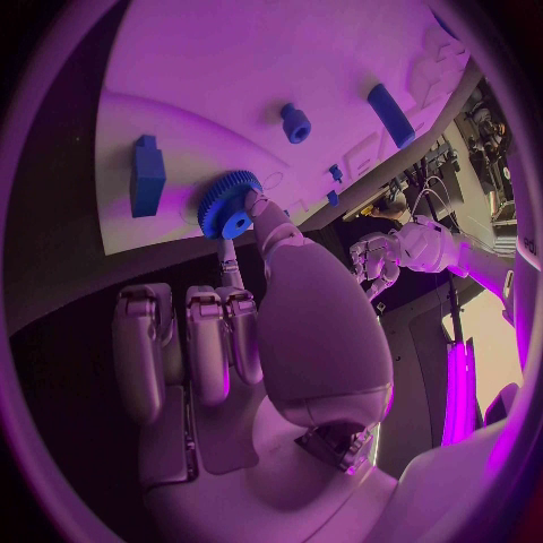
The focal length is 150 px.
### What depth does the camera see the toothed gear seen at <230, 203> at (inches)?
4.5

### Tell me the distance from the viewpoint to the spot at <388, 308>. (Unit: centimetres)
257.7

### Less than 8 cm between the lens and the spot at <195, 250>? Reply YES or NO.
NO

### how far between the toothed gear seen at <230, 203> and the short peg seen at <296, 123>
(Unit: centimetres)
7.1

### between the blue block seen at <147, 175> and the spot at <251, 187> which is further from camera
spot at <251, 187>

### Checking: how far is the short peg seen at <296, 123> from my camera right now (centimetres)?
5.8

